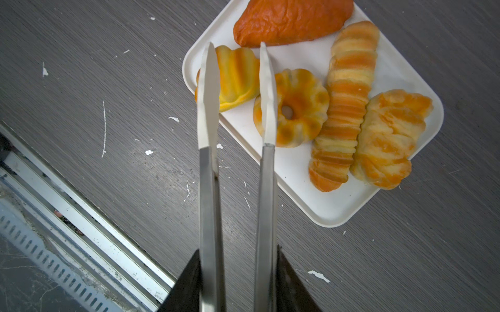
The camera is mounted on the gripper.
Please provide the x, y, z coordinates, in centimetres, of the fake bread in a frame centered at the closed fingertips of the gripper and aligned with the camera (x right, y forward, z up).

(12.8, 11.6, 10.6)

